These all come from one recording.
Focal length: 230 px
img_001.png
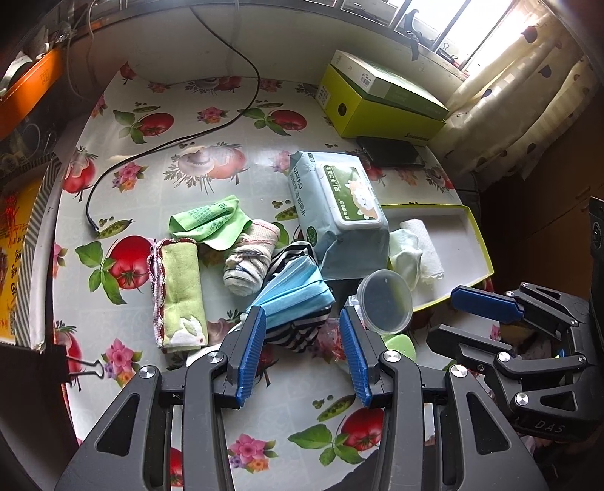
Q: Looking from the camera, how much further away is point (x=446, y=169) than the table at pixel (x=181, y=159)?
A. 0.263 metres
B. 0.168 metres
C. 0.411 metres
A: A. 0.263 metres
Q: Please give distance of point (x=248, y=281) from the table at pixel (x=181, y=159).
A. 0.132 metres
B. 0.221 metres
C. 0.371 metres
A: B. 0.221 metres
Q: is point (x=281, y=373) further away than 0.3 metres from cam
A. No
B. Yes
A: A. No
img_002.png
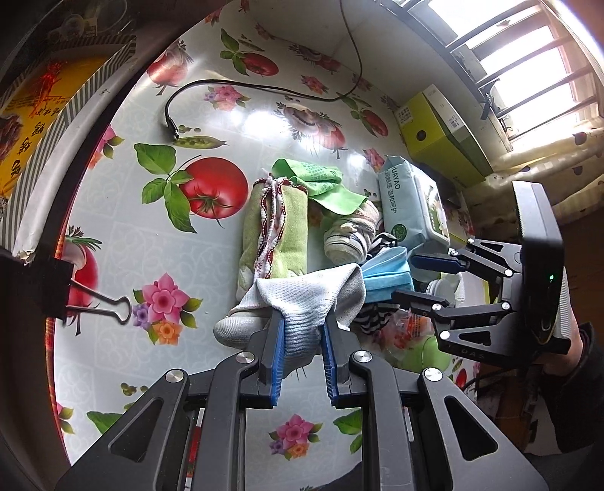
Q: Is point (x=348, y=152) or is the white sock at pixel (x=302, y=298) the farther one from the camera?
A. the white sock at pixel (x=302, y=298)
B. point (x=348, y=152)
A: B. point (x=348, y=152)
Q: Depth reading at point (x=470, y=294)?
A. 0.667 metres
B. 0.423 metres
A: B. 0.423 metres
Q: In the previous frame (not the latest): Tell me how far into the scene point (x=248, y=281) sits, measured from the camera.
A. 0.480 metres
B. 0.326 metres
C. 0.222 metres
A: C. 0.222 metres
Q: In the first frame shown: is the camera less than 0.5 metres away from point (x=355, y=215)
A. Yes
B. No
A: A. Yes
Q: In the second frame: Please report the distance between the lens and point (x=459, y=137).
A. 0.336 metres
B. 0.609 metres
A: A. 0.336 metres
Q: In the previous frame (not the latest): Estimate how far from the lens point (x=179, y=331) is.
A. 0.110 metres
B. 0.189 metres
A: B. 0.189 metres
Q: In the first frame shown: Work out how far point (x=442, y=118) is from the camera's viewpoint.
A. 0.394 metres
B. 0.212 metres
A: A. 0.394 metres
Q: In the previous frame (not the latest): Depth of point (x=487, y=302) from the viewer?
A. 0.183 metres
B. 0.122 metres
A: B. 0.122 metres
